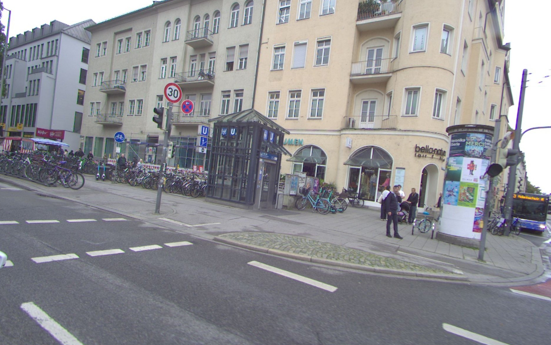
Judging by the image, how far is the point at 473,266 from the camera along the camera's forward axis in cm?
725

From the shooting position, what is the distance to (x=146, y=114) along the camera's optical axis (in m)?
33.2

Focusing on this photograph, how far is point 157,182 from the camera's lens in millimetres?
15261

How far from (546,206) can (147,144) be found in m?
36.3

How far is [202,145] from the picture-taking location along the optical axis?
21596 mm

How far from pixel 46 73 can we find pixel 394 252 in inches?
2196

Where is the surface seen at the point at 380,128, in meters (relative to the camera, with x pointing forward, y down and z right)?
(18.68, -2.69, 6.76)

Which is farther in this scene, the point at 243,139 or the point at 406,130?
the point at 406,130

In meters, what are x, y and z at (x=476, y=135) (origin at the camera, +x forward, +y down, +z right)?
(10.08, -1.24, 7.02)

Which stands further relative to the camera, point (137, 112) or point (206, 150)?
point (137, 112)

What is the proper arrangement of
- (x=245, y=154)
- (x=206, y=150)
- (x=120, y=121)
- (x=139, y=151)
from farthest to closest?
1. (x=120, y=121)
2. (x=139, y=151)
3. (x=206, y=150)
4. (x=245, y=154)

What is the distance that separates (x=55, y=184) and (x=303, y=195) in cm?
1127

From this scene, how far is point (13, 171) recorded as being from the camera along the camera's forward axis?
1576cm

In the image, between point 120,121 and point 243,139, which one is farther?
point 120,121

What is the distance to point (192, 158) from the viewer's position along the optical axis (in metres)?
28.1

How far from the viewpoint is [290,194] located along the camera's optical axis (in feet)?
45.4

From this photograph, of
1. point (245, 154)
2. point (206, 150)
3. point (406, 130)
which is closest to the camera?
point (245, 154)

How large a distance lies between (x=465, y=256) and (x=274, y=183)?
7.72 meters

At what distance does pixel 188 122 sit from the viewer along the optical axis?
2786 centimetres

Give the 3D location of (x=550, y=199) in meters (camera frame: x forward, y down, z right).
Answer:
(20.17, 1.81, 19.43)

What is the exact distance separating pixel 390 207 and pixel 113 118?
3778cm

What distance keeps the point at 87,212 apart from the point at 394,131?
16695 millimetres

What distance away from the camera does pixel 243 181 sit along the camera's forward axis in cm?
1206
